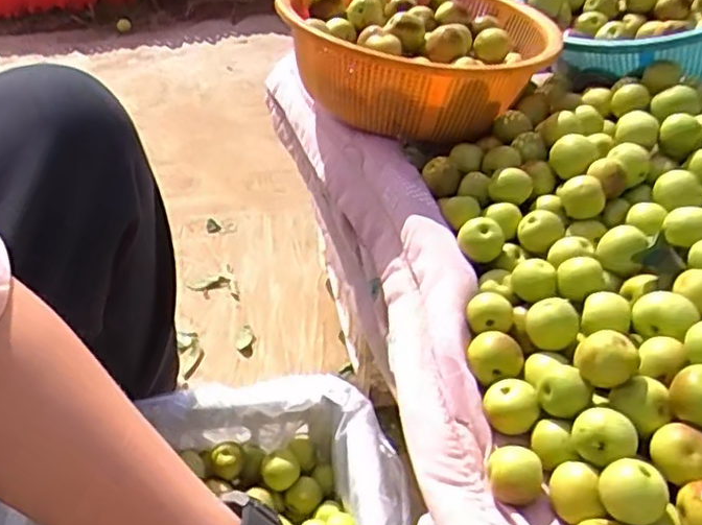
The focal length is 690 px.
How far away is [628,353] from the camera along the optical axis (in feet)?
1.286

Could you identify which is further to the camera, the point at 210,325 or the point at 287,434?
the point at 210,325

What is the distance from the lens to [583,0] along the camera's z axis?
0.756 meters

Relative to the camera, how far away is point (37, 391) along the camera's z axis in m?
0.287

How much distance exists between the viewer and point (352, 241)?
0.632 meters

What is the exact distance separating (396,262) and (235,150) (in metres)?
0.963

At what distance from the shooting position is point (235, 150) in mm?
1438

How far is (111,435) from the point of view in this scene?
29.7 cm

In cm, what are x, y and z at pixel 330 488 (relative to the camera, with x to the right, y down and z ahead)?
(-1.8, 20.3, 61.2)

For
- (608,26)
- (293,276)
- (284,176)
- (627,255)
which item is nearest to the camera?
(627,255)

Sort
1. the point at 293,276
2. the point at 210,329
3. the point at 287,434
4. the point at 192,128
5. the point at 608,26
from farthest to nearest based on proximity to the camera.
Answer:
the point at 192,128
the point at 293,276
the point at 210,329
the point at 608,26
the point at 287,434

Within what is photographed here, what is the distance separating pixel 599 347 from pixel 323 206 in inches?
14.25

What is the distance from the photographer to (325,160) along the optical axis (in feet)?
2.183

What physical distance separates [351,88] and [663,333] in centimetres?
33.2

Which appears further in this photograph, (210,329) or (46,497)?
(210,329)

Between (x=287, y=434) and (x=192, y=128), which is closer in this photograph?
(x=287, y=434)

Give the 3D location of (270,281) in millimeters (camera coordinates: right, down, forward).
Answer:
(-136, 32, 1147)

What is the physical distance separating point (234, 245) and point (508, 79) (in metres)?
0.726

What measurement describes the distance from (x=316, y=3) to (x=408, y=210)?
27.1 centimetres

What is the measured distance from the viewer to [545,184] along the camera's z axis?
22.20 inches

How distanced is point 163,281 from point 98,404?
0.989 ft

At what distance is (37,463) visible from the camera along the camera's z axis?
0.942ft

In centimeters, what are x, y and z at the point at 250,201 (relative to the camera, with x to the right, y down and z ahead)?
(-19.1, -11.5, 129.3)
